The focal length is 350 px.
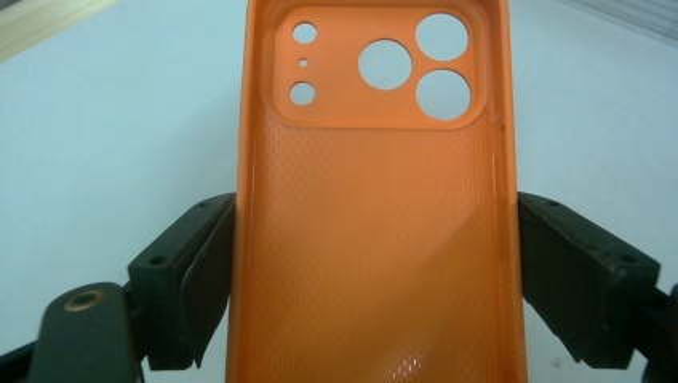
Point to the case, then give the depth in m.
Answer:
(376, 216), 0.091 m

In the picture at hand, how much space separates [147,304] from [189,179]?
12.5 centimetres

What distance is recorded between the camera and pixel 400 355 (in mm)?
85

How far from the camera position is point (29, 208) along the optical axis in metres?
0.171

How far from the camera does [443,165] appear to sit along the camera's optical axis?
9.1cm

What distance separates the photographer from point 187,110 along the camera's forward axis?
195mm

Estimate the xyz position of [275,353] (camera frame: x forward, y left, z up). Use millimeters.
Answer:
(86, 16, -40)

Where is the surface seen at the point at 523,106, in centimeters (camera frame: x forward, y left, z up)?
(18.9, -10.1, 4.7)

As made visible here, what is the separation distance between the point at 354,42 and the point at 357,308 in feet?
0.238

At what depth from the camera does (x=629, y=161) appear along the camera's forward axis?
0.563 ft

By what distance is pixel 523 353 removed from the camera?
81 millimetres

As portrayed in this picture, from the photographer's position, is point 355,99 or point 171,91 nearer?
point 355,99

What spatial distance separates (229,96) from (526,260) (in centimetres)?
17.4

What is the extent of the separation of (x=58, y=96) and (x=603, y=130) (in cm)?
30.6

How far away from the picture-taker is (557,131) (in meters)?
0.181

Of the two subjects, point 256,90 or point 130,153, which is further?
point 130,153

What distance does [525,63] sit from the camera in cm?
20.3

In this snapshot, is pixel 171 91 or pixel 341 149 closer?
pixel 341 149
